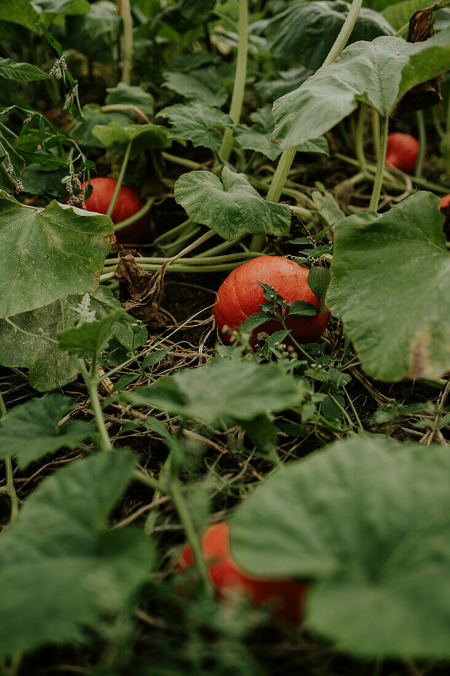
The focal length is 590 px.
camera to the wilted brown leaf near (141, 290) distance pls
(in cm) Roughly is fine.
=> 113
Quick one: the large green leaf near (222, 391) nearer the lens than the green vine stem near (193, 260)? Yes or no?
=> Yes.
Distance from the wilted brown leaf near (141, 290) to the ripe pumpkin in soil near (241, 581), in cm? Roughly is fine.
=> 64
